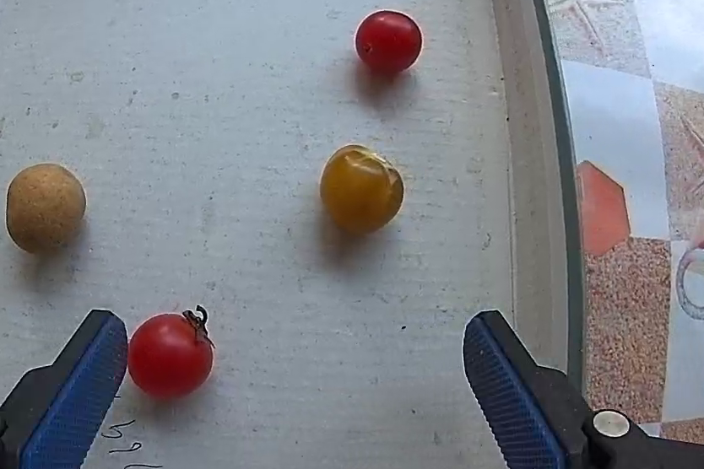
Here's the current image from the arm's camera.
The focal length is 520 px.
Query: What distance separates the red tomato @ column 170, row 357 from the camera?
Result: Around 11.9 cm.
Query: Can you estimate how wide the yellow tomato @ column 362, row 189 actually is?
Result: Around 2.2 cm.
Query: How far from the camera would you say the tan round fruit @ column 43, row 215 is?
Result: Around 12.8 cm.
